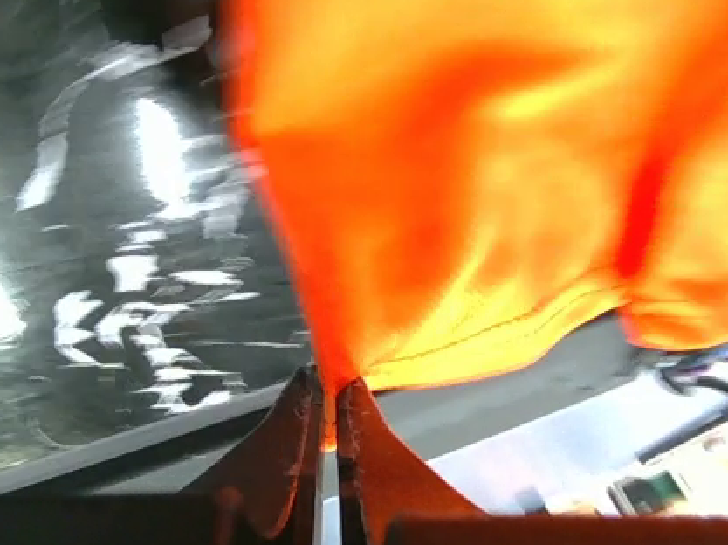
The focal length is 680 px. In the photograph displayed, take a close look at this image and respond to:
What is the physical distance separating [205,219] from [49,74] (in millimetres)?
53

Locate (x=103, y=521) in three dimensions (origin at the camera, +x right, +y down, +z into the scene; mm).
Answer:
(-13, 12, 33)

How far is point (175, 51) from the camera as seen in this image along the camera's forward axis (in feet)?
0.392

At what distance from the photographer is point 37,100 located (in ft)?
0.379

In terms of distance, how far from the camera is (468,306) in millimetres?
189

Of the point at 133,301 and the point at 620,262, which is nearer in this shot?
the point at 133,301

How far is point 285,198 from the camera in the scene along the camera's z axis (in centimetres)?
15.4

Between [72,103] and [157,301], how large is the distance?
6.9cm

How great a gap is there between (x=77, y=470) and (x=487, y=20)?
208 millimetres

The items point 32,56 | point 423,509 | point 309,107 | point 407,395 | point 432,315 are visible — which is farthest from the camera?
point 407,395

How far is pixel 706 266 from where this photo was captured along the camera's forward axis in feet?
0.630

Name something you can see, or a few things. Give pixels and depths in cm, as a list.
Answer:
- cloth (514, 135): 15.8 cm

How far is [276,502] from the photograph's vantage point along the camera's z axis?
0.077 m

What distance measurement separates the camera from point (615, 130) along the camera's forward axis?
16.9 cm

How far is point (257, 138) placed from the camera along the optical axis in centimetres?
14.2

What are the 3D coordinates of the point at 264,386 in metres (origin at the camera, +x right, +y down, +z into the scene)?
(-0.036, 0.042, 0.246)

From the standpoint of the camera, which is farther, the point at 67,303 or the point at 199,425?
the point at 199,425

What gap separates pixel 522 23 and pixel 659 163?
2.55 inches
